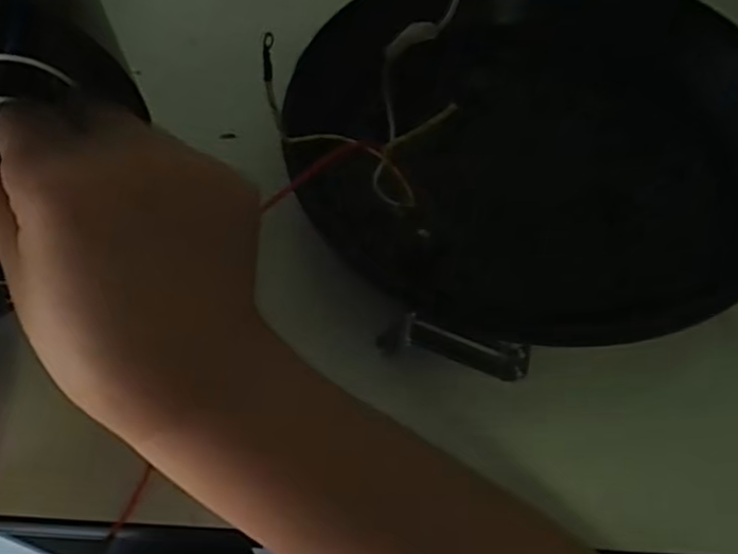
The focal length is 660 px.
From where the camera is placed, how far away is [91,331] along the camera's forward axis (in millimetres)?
181

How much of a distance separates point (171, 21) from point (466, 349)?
1.032 feet

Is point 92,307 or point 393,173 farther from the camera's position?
point 393,173

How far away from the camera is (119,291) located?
0.18 metres

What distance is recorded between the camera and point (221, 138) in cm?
38.0

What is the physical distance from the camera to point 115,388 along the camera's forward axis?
7.29 inches

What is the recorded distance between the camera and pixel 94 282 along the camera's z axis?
0.18 meters

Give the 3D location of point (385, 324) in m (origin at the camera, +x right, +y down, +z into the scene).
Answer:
(0.008, 0.022, 0.308)

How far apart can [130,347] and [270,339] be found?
0.152ft

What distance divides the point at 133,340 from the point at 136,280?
1.6cm

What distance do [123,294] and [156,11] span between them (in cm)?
33.5

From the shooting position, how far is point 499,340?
299 millimetres

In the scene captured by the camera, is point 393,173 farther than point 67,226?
Yes

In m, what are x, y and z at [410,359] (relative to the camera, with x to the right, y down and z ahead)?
(0.019, 0.038, 0.304)

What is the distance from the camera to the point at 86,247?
0.18 meters

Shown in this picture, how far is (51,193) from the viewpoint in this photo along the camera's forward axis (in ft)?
0.57

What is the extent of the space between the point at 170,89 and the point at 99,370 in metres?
0.27

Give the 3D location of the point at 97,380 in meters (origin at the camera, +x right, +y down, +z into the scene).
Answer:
(-0.075, 0.029, 0.185)

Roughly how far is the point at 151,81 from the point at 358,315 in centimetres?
21.0

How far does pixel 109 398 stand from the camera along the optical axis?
0.19 meters
